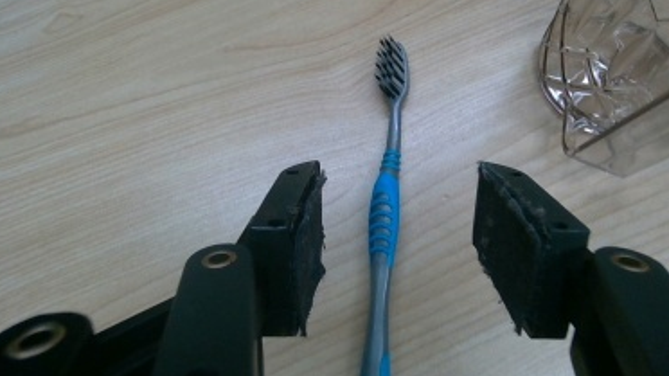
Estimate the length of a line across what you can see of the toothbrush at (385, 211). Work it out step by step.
Real span: about 1.2 cm
Endpoints: (369, 211), (399, 212)
Span in pixels = sqrt((399 - 369)^2 + (212 - 211)^2) = 30 px
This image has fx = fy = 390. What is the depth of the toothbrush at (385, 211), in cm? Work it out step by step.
Distance from the camera = focal length * real span / span in pixels = 390 * 1.2 / 30 = 15.6 cm
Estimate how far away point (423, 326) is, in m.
0.15
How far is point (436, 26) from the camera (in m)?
0.20
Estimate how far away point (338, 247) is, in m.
0.17
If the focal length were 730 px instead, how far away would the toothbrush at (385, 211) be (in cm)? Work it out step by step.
Distance from the camera = focal length * real span / span in pixels = 730 * 1.2 / 30 = 29.2 cm
